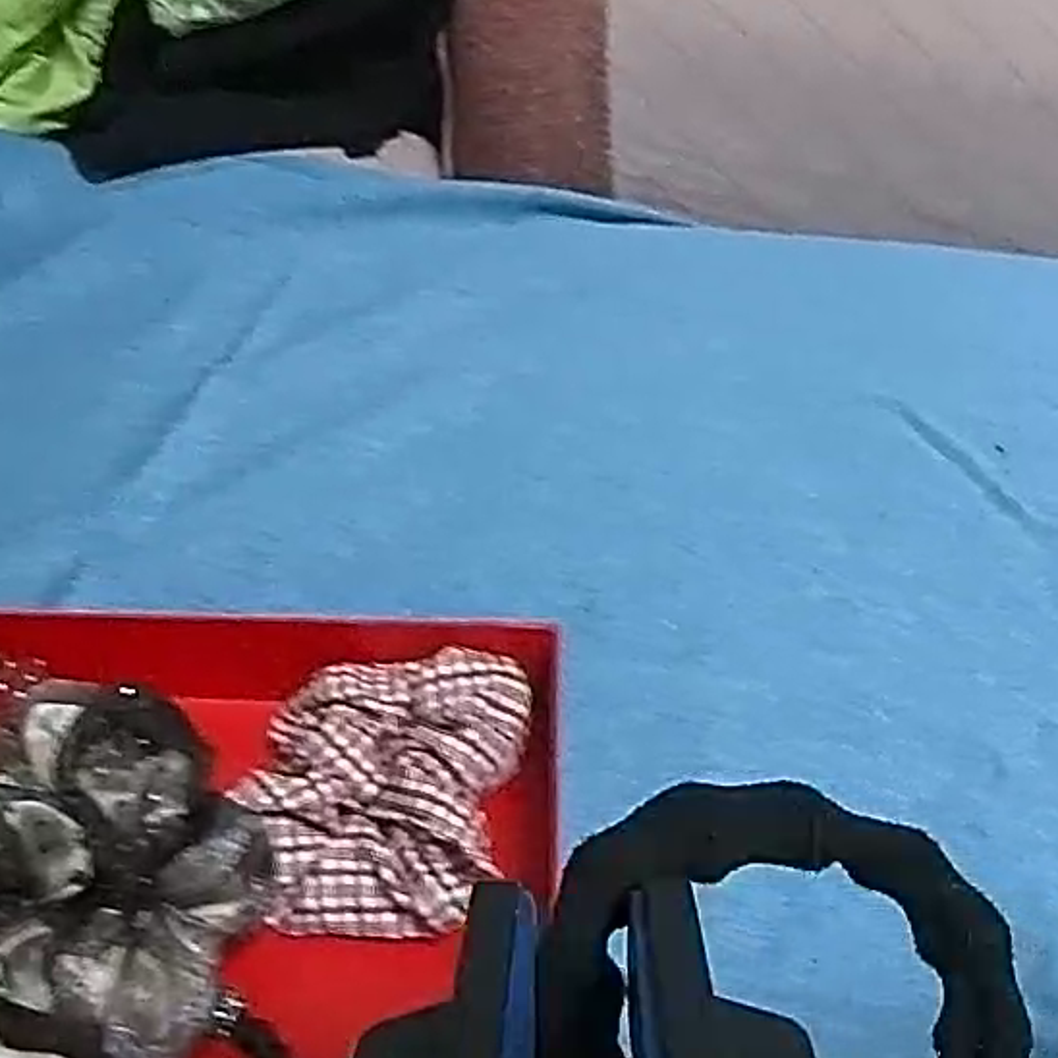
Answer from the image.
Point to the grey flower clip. (103, 865)
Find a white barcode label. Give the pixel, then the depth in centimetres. Not in the image
